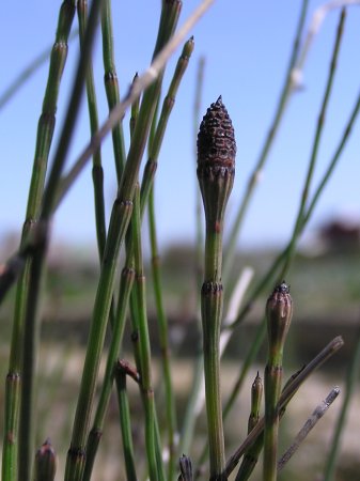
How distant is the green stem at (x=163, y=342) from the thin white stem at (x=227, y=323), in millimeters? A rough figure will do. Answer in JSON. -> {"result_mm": 37}
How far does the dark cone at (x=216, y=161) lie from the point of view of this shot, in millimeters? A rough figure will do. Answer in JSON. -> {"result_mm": 183}
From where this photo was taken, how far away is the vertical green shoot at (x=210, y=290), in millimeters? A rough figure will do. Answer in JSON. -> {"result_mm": 188}
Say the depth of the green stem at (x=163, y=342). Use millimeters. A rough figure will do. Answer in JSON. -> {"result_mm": 269}
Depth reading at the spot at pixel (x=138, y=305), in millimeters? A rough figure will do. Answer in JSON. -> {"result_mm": 217}
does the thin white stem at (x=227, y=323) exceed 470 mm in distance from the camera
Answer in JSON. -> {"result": false}
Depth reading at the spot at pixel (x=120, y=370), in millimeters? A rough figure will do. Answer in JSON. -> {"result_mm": 217}
